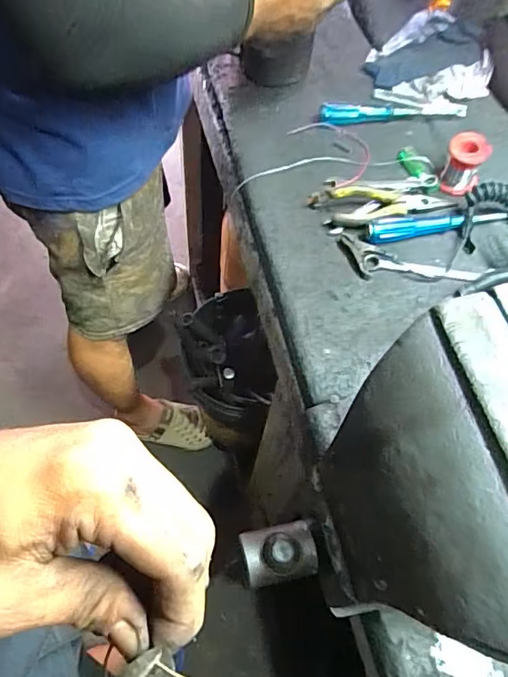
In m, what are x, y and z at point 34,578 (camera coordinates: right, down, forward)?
(-0.076, 0.083, 0.158)

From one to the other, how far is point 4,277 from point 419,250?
1423 mm

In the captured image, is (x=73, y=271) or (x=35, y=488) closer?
(x=35, y=488)

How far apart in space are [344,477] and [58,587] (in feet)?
0.64

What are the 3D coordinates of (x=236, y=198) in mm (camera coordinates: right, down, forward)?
(-30, -195, 768)

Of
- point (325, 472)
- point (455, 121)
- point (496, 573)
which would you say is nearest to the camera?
point (496, 573)

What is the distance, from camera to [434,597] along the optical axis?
24.6 centimetres

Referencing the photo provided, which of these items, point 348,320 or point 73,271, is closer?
point 348,320

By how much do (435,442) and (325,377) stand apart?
305 mm

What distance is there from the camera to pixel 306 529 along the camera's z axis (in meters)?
0.37

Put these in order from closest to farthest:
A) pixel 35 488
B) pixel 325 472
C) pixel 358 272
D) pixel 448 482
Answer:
pixel 35 488 < pixel 448 482 < pixel 325 472 < pixel 358 272

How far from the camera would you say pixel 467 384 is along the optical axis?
27.3 centimetres

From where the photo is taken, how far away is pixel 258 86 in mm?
851

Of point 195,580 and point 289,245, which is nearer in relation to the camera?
point 195,580

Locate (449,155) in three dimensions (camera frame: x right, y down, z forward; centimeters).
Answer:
(25.1, -22.9, 71.6)

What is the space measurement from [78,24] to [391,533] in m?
0.50

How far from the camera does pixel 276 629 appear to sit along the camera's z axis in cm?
114.1

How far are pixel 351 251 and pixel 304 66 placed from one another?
336 millimetres

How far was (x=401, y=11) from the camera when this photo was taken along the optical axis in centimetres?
100.3

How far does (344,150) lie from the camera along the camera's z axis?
2.538 ft

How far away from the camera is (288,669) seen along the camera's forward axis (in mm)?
1099

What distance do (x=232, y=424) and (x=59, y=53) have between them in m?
0.79

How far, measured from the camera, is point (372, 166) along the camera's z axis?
2.451 ft
